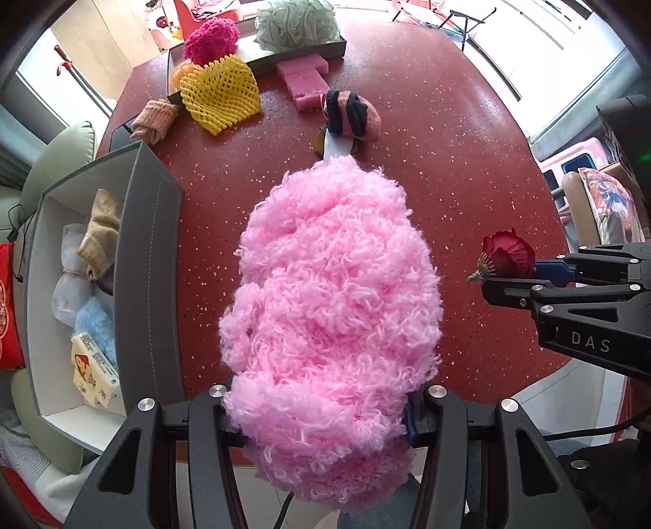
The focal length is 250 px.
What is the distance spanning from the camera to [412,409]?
73 millimetres

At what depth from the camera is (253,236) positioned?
8.9cm

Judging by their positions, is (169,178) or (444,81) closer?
(169,178)

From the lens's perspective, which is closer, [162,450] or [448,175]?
[162,450]

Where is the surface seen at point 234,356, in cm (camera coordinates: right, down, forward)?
(-3.0, 2.5, 7.4)

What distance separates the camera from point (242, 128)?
0.263 metres

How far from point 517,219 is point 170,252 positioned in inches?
16.72

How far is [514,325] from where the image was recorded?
0.241 meters

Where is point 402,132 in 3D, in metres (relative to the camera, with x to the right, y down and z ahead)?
(0.096, -0.186, 0.271)

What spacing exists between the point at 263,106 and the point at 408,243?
0.313m

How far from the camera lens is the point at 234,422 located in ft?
0.217

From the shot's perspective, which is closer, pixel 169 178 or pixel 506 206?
pixel 169 178

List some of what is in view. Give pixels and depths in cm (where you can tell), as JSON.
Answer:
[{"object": "yellow foam net", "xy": [219, 97]}, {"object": "peach sock", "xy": [154, 120], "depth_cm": 21.9}, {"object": "grey box", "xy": [146, 264], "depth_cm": 17.6}, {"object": "pink-and-black sock roll", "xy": [352, 114], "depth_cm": 21.2}, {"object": "red speckled table", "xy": [468, 154], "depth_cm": 27.3}, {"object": "tray", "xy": [301, 57]}]

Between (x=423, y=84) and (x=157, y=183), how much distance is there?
1.308 ft

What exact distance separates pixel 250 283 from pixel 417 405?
0.070 m

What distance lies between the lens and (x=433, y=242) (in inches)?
9.86

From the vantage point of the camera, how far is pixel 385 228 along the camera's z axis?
2.98 inches

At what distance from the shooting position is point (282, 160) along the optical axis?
10.12 inches
